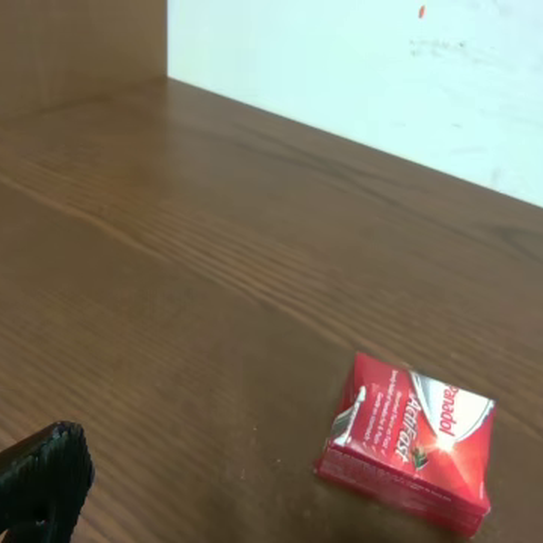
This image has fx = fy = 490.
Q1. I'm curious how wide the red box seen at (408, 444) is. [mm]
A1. It's about 78 millimeters across.

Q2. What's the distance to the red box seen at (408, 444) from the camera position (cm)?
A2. It's 24.8 centimeters away.

